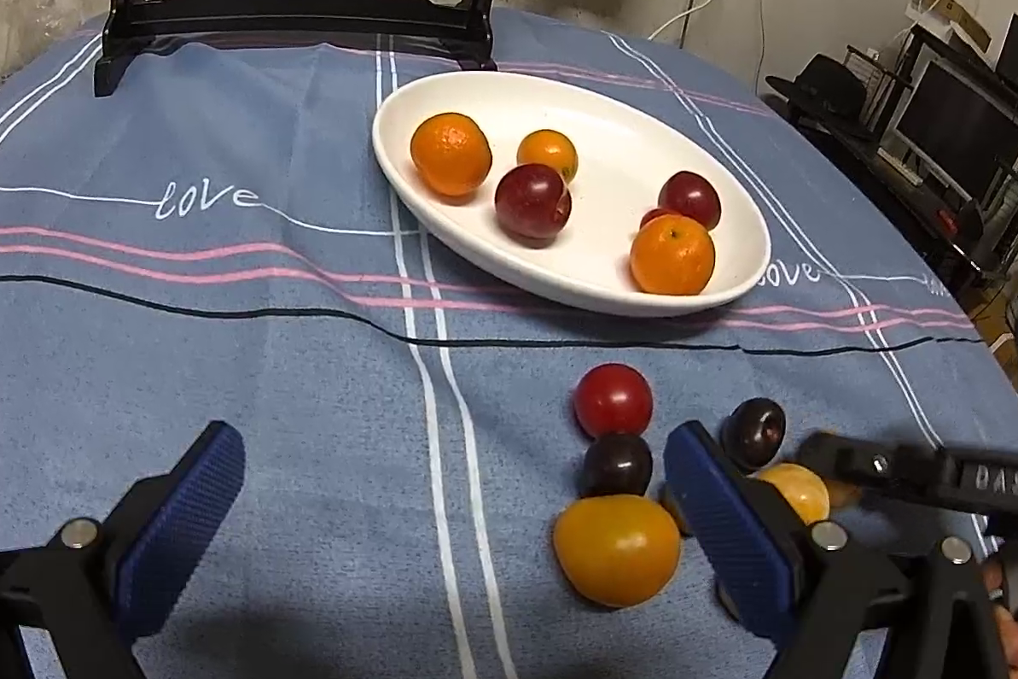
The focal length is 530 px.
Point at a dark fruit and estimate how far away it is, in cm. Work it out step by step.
Location: (530, 196)
Edges: (495, 191), (570, 210)
Size in the image = sqrt((570 - 495)^2 + (210 - 191)^2) = 77 px
Actual size: about 3.9 cm
Distance from the camera = focal length * actual size / size in the image = 530 * 3.9 / 77 = 26.8 cm
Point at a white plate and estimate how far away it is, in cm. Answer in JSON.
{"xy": [630, 155], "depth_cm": 37.5}
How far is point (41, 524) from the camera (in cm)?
12.2
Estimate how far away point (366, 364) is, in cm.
20.2
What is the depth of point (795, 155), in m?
0.462
